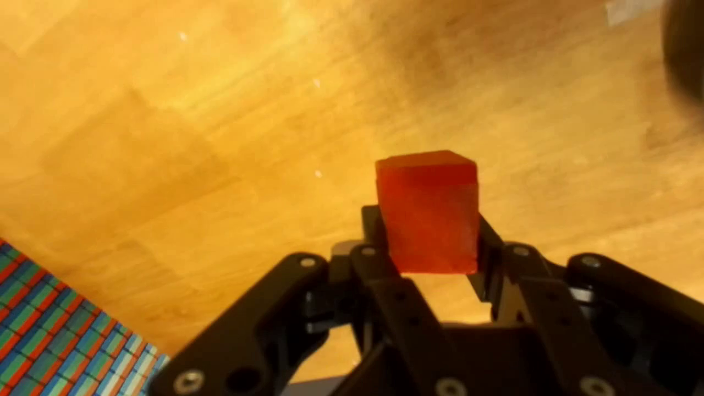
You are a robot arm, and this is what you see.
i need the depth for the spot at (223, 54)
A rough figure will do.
About 26 cm from the camera.

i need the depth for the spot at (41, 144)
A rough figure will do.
About 34 cm from the camera.

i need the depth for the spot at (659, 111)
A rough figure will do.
About 25 cm from the camera.

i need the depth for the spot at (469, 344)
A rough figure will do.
About 9 cm from the camera.

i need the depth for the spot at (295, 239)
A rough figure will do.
About 37 cm from the camera.

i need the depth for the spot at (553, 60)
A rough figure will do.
About 24 cm from the camera.

